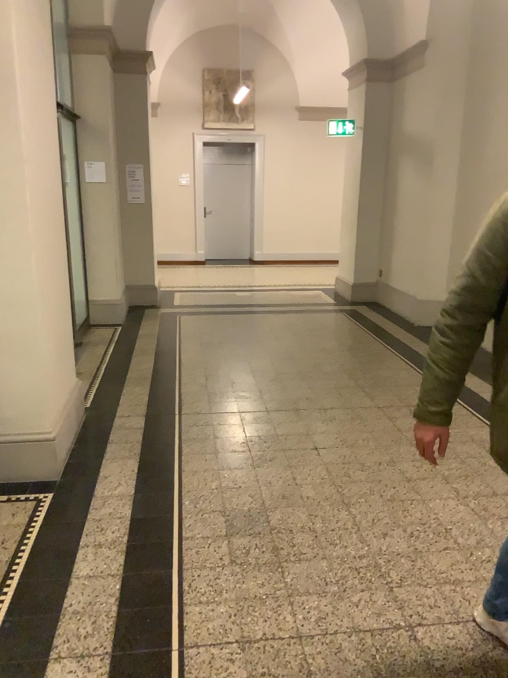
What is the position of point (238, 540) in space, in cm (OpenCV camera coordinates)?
(-7, 92, 247)

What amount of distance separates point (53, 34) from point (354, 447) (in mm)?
2876

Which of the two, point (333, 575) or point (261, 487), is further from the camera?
point (261, 487)

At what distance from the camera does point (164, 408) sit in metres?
3.92

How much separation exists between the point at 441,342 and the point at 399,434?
2150 millimetres

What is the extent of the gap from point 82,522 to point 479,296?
202 cm

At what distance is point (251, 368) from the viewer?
4805mm

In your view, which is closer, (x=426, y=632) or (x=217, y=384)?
(x=426, y=632)

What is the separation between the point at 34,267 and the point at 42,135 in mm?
689

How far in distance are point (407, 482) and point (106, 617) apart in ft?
5.47

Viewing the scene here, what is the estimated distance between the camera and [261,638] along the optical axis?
1937mm

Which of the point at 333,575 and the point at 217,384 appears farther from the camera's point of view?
the point at 217,384

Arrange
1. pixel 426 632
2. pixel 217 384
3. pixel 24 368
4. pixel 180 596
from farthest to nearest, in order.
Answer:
1. pixel 217 384
2. pixel 24 368
3. pixel 180 596
4. pixel 426 632

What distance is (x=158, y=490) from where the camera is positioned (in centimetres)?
288

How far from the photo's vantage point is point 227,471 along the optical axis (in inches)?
121

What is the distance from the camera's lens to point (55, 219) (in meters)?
3.11

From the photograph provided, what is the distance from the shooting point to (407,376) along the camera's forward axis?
187 inches

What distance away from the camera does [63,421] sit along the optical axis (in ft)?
10.2

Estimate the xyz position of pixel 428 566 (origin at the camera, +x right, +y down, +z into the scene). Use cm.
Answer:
(72, 97, 231)

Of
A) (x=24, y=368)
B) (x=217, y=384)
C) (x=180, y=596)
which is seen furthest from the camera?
(x=217, y=384)

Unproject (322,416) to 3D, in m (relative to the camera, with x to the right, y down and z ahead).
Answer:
(0.48, 0.58, 3.84)

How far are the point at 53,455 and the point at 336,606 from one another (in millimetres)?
1685

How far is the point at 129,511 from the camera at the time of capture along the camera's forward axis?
8.81 feet
